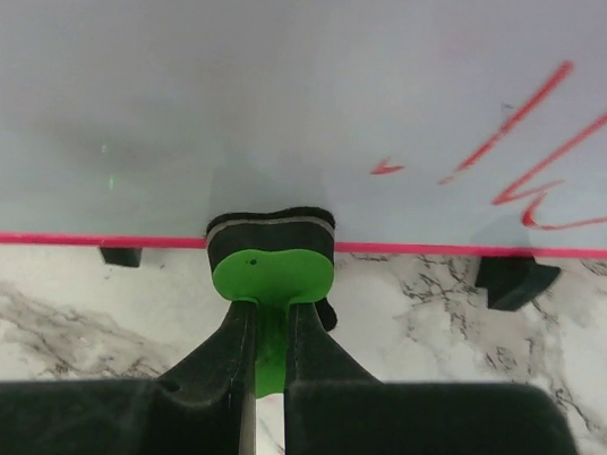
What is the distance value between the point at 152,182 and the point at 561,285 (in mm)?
177

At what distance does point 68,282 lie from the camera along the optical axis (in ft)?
0.604

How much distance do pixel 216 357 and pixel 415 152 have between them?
79 mm

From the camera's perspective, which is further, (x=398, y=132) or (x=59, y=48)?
(x=398, y=132)

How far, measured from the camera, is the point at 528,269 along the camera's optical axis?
16.5 centimetres

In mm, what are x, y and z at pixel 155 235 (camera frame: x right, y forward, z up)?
(-50, 148, -3)

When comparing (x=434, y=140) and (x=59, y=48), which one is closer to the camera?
(x=59, y=48)

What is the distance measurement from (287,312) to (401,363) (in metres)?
0.105

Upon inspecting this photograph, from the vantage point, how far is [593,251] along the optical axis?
0.173 metres

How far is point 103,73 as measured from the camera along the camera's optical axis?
0.102 meters

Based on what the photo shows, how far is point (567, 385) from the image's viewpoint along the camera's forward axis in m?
0.209

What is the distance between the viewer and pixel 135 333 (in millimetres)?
191

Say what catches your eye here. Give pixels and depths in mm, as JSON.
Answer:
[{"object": "green eraser", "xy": [268, 267], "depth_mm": 124}]

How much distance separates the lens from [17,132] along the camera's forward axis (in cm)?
11.4

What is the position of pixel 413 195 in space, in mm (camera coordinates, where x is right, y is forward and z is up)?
(35, 141, 10)

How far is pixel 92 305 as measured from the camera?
187mm

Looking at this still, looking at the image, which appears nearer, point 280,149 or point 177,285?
point 280,149

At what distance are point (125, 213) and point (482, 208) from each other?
4.58 inches
